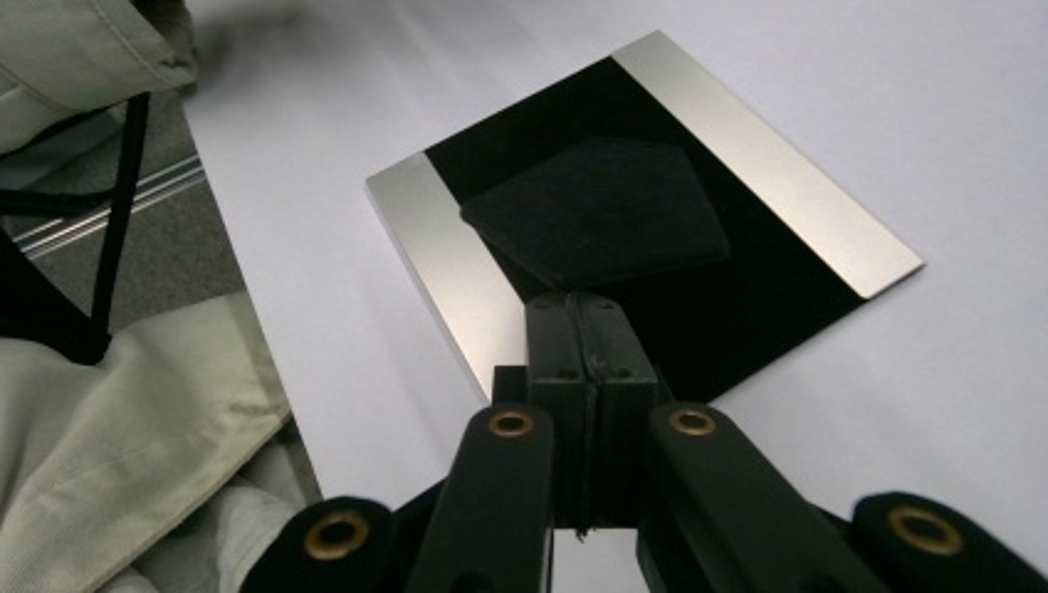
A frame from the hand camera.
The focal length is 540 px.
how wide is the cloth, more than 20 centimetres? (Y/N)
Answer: N
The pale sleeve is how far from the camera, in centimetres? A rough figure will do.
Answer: 22 centimetres
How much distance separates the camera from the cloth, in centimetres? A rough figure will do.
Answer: 22 centimetres
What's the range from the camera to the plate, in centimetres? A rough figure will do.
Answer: 20 centimetres
